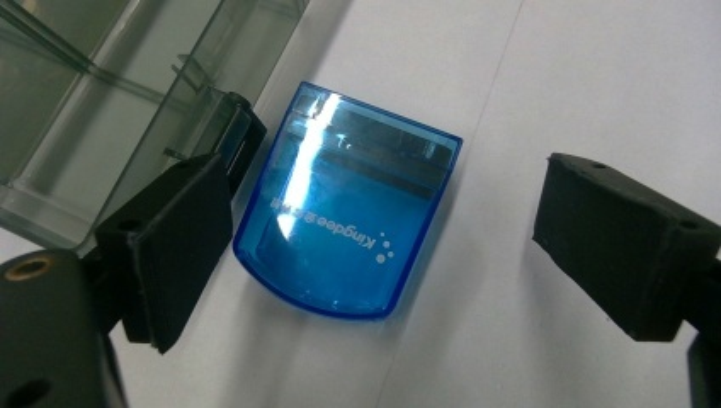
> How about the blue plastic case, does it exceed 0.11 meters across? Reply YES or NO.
NO
